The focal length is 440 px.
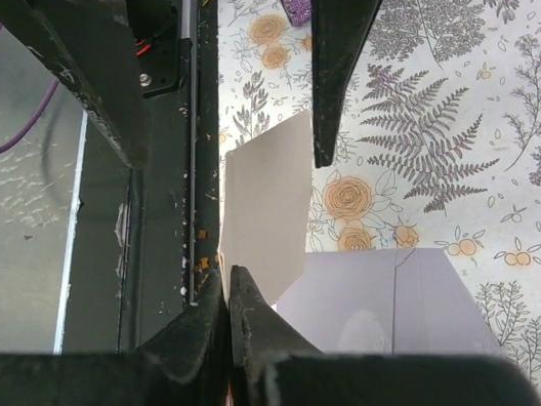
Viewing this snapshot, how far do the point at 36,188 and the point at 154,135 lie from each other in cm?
14.5

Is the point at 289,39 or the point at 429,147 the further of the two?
the point at 289,39

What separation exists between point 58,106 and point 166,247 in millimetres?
243

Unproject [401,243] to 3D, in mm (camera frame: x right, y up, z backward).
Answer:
(101, -32, -356)

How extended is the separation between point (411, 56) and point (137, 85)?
317 millimetres

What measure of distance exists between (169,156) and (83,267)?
0.137 m

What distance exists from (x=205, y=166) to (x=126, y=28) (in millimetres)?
265

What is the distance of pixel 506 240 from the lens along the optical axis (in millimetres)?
340

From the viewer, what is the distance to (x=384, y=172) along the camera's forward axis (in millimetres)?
383

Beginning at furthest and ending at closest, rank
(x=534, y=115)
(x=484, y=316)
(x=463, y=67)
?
(x=463, y=67), (x=534, y=115), (x=484, y=316)

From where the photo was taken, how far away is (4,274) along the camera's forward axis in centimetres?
42.8

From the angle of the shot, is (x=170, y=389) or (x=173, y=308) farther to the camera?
(x=173, y=308)

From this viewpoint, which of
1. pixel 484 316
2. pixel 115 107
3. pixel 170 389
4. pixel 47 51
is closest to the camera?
pixel 170 389

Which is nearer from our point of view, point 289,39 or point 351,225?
point 351,225

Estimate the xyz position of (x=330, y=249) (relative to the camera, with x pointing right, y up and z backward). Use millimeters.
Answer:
(48, -38, -367)

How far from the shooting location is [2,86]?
54.5cm

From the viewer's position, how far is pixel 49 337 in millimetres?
388

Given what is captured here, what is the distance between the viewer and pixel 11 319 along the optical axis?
40.5 cm

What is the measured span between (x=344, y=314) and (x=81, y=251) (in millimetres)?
255

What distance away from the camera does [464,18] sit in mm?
426

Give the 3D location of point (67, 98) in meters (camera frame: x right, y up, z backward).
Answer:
(-0.241, 0.123, -0.508)

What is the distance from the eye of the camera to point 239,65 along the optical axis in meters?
0.467

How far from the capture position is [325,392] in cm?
3.2
